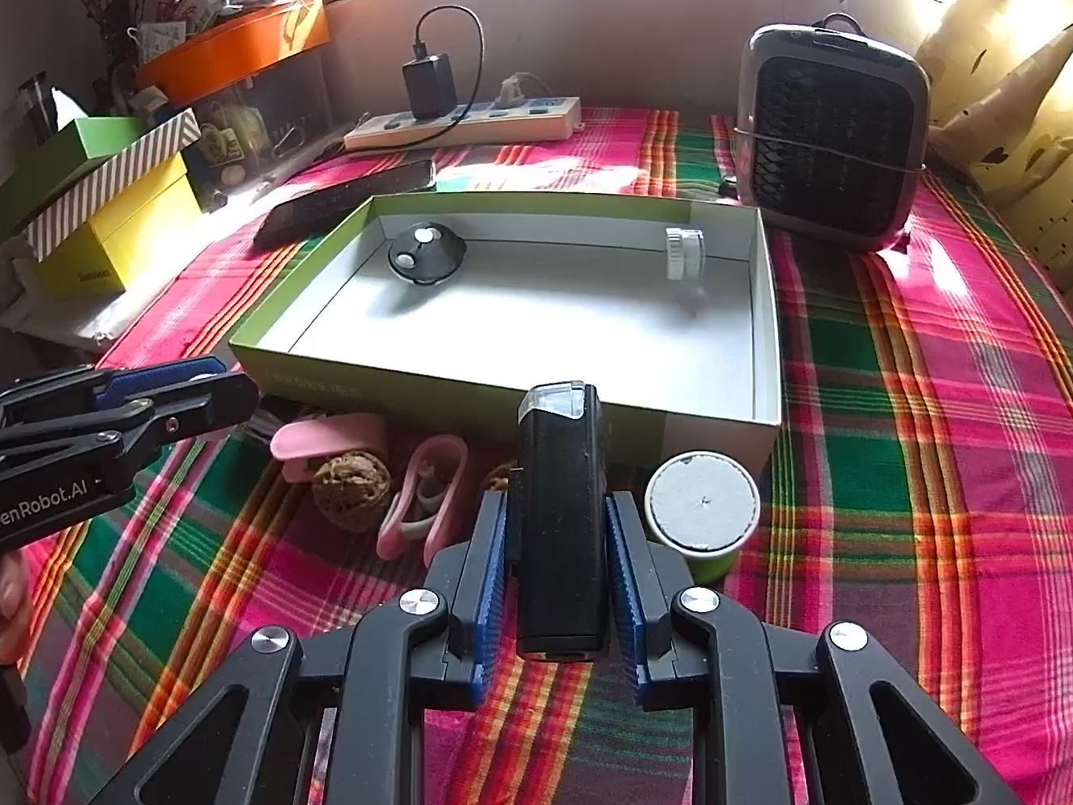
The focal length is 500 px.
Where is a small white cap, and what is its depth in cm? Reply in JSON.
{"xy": [685, 253], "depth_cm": 23.2}
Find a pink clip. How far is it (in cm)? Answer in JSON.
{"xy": [423, 507], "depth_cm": 16.5}
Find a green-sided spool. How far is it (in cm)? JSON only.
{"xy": [705, 515], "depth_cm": 13.1}
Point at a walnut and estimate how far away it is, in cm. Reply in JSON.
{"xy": [351, 490], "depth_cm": 15.7}
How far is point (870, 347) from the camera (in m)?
0.211
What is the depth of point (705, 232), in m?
0.252
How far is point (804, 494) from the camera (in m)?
0.163
